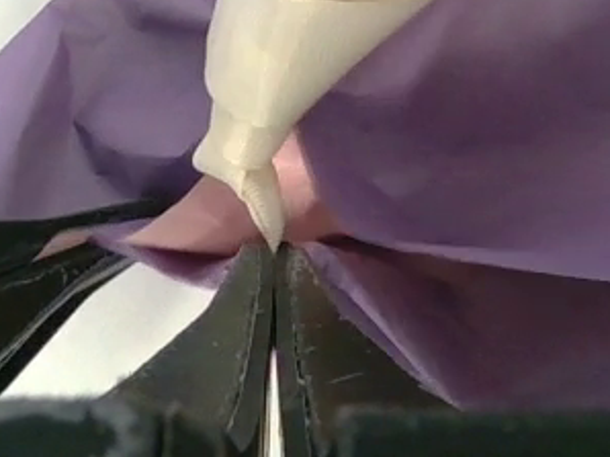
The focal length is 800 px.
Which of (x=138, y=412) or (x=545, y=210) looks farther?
(x=545, y=210)

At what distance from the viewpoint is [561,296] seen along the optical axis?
0.698 feet

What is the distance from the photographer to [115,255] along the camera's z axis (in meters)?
0.208

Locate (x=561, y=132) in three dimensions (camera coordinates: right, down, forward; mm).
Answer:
(70, -26, 218)

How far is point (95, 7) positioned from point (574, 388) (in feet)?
0.609

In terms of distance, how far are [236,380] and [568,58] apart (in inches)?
6.52

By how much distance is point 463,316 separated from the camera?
0.209 m

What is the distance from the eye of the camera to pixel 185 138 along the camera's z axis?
0.241m

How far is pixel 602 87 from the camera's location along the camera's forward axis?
214mm

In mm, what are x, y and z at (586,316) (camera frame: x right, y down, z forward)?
(73, 23, 212)

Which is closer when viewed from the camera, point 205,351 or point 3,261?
point 205,351

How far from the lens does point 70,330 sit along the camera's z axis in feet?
1.123

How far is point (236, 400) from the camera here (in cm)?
7.9

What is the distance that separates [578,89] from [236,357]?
15.9 cm

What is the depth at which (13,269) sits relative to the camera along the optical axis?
18.6 cm

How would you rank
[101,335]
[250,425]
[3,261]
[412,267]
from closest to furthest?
1. [250,425]
2. [3,261]
3. [412,267]
4. [101,335]

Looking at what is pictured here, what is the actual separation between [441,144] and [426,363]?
0.227 ft

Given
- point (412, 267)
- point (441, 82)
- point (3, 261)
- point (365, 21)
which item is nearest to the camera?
point (365, 21)

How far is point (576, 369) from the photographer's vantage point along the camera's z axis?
0.691 ft

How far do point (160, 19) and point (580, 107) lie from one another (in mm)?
133

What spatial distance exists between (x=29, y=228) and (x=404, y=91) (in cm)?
10.9

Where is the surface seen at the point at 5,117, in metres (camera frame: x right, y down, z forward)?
(-0.095, -0.035, 0.248)

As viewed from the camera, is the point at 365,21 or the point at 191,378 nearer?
the point at 191,378
